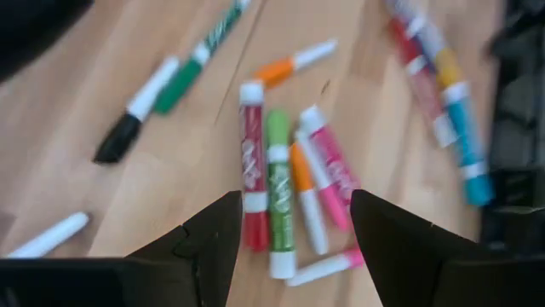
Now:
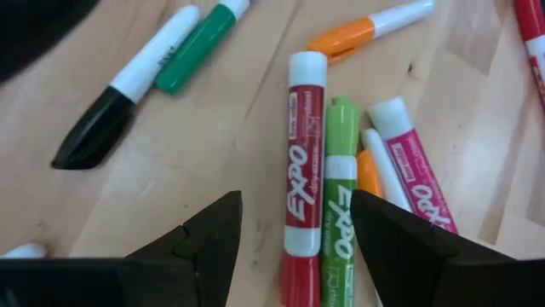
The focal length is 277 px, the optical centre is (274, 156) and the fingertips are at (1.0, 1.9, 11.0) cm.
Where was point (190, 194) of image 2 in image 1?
[179, 177]
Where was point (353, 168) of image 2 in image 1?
[286, 155]
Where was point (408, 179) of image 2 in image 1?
[324, 159]
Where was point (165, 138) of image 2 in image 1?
[161, 142]
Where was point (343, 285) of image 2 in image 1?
[283, 229]
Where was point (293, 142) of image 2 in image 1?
[243, 140]
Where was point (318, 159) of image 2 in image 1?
[261, 149]
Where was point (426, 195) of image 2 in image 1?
[339, 168]
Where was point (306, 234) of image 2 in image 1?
[255, 198]
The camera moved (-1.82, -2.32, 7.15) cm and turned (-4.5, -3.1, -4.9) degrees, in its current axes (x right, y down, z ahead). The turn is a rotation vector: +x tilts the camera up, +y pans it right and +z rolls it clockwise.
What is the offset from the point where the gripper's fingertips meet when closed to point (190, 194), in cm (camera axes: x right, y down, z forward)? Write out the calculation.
In image 1: (179, 177)
Lens distortion: small
Without the rotation = (179, 177) rotated by (4.5, 3.1, 4.9) degrees = (195, 148)
Disparity in y = 148 − 194 = -46 px
Pixels from centre = 148 − 156 = -8 px
Depth = (focal length × move down − pixels from centre × move ahead) / disparity = (277 × (-2.32) − (-8) × 7.15) / (-46) = (-642.64 − (-57.2)) / (-46) = -585.44 / (-46) = 12.7 cm
Right of the camera = (x − centre x) × depth / focal length = (190 − 274) × 12.7 / 277 = -3.9 cm
Down from the camera = (y − centre y) × depth / focal length = (194 − 156) × 12.7 / 277 = 1.7 cm
Offset = (right, down, depth) − fingertips = (-3.9, 1.7, 12.7) − (1.0, 1.9, 11.0) = (-4.9, -0.2, 1.7) cm
Between the fingers? no
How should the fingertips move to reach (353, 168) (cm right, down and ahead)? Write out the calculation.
In image 1: (286, 155)
Lens distortion: small
Without the rotation = (286, 155) rotated by (4.5, 3.1, 4.9) degrees = (302, 135)
Disparity in x = 302 − 353 = -51 px
Pixels from centre = 302 − 274 = 28 px
Depth = (focal length × move right − pixels from centre × move ahead) / disparity = (277 × (-1.82) − 28 × 7.15) / (-51) = (-504.14 − 200.2) / (-51) = -704.34 / (-51) = 13.8 cm
Right of the camera = (x − centre x) × depth / focal length = (353 − 274) × 13.8 / 277 = 3.9 cm
Down from the camera = (y − centre y) × depth / focal length = (168 − 156) × 13.8 / 277 = 0.6 cm
Offset = (right, down, depth) − fingertips = (3.9, 0.6, 13.8) − (1.0, 1.9, 11.0) = (2.9, -1.3, 2.8) cm
Between the fingers? no
